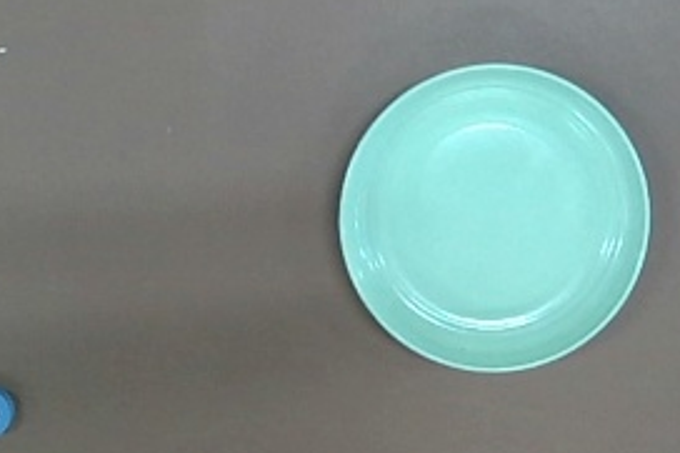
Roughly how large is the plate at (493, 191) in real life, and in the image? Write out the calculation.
Actual size ≈ 19.8 cm
Opposite edges: (495, 63), (495, 371)
Size in the image = 371 − 63 = 308 px
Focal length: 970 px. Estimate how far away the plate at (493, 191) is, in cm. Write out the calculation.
Depth = focal length × actual size ÷ size in the image = 970 × 19.8 ÷ 308 = 62.4 cm
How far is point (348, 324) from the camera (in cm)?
64.1
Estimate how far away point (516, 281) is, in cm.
63.7
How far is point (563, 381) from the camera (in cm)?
64.6
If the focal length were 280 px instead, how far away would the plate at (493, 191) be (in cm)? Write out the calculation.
Depth = focal length × actual size ÷ size in the image = 280 × 19.8 ÷ 308 = 18.0 cm
